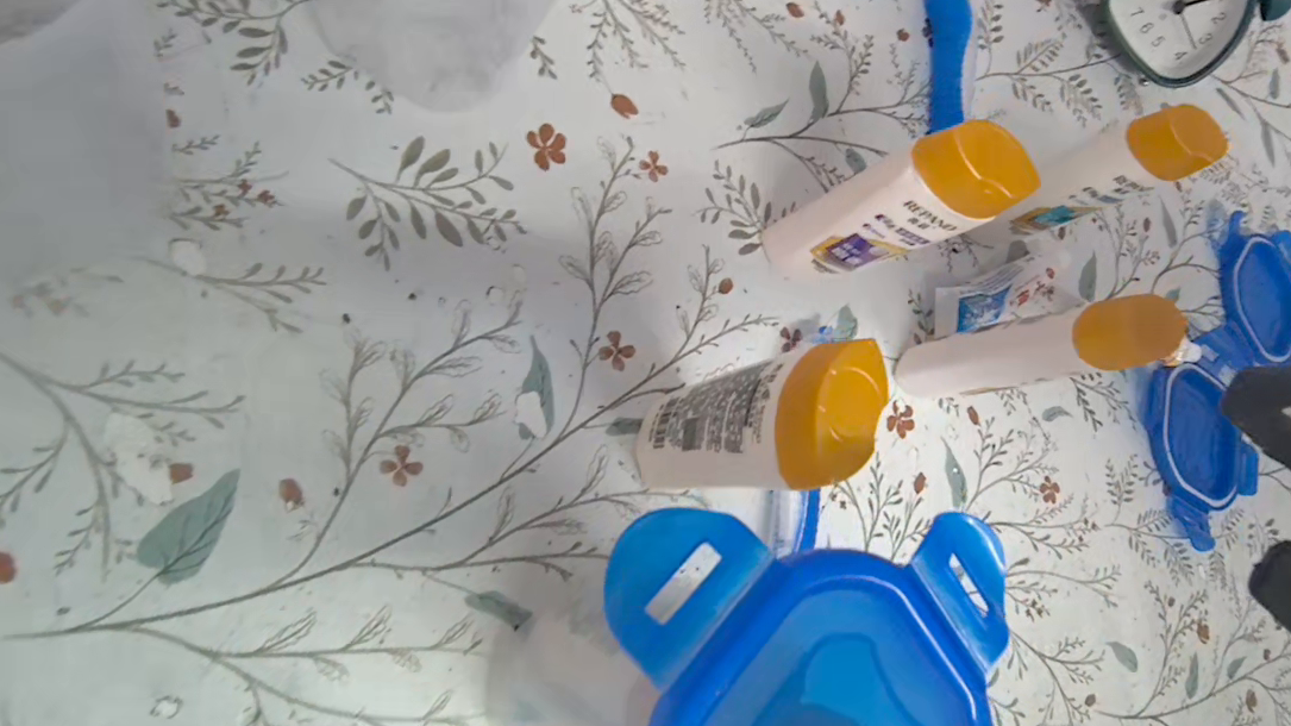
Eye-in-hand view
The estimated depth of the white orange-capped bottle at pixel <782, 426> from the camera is 22.6 cm.
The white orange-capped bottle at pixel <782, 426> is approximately 3.9 cm in width.
